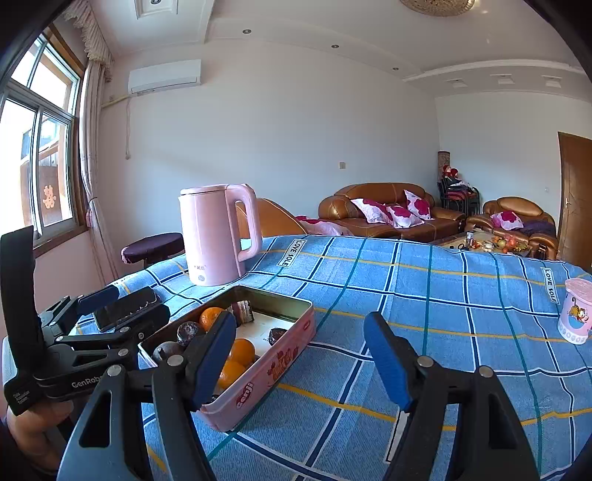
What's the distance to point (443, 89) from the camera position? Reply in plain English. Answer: Point (443, 89) sits 106.8 in from the camera.
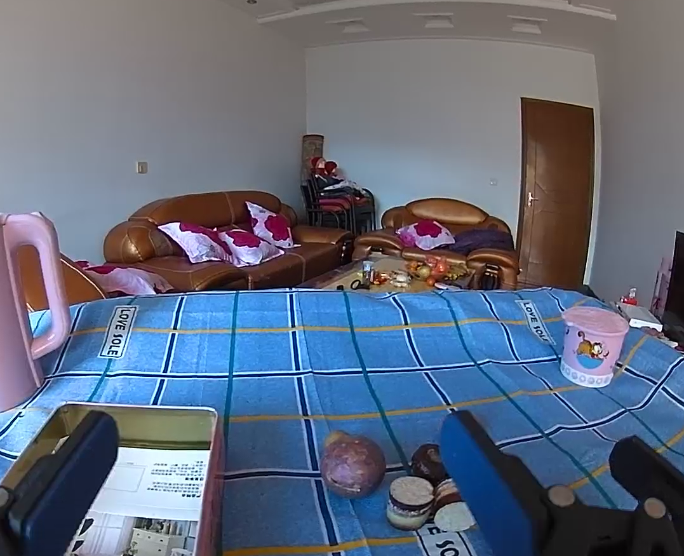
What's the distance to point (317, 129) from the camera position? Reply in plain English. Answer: Point (317, 129) sits 181.1 in from the camera.
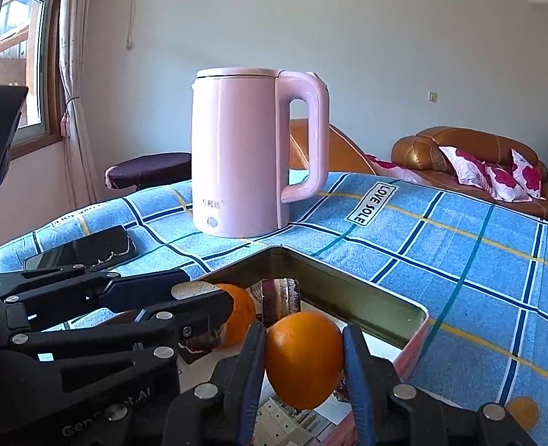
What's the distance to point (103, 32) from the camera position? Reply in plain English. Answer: Point (103, 32) sits 66.8 in from the camera.
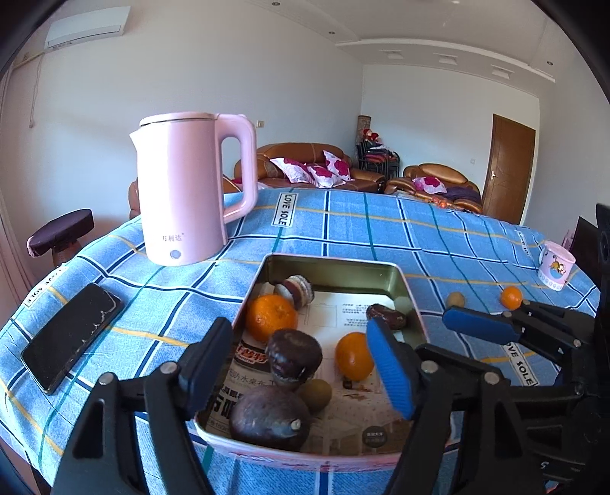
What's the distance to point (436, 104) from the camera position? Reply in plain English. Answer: Point (436, 104) sits 113.4 in from the camera.
